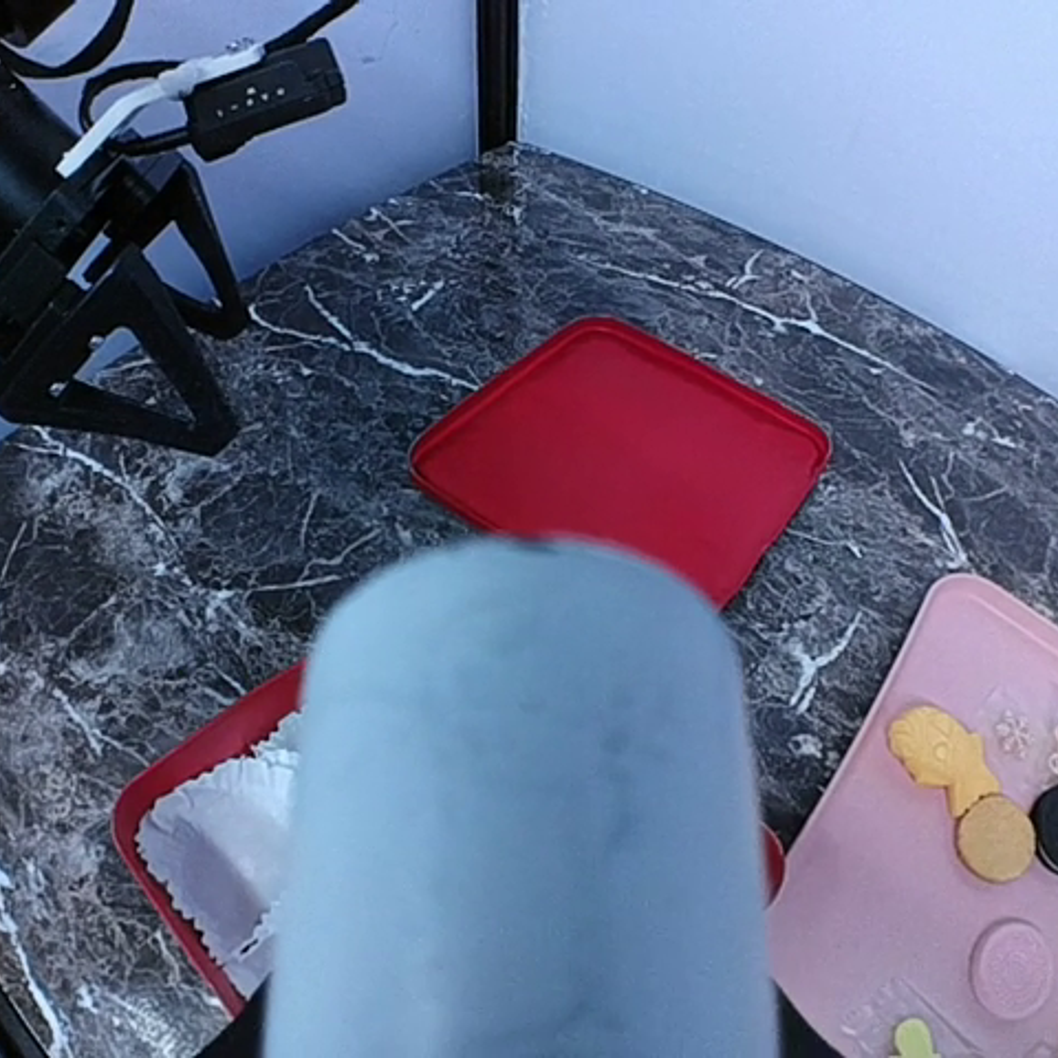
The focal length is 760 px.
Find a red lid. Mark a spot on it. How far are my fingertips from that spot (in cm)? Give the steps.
Where the fingertips would meet: pixel (518, 913), depth ≈ 9.4 cm
Red lid: pixel (611, 439), depth ≈ 42.6 cm
Ahead = object depth - fingertip depth = 42.6 - 9.4 = 33.2 cm
Right of the fingertips ≈ 5.4 cm
Down from the fingertips ≈ -10.4 cm
Straight-line distance = √(ahead² + right² + down²) = √(33.2² + 5.4² + (-10.4)²) = 35.2 cm
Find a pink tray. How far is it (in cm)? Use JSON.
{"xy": [876, 920], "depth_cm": 26.3}
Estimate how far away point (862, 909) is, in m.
0.267
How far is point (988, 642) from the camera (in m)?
0.342
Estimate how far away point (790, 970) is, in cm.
7.8
